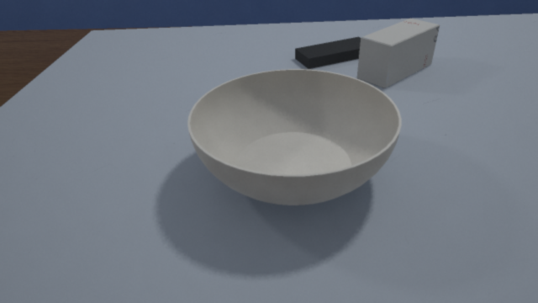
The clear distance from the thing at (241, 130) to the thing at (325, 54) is 4.0 inches.
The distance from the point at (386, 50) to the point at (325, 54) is 2.9 inches.
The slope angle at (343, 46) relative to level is 0 degrees.
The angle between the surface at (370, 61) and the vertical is 0 degrees.
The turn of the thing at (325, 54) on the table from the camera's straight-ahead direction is 69 degrees.
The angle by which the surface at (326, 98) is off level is 63 degrees.
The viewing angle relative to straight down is 55 degrees.
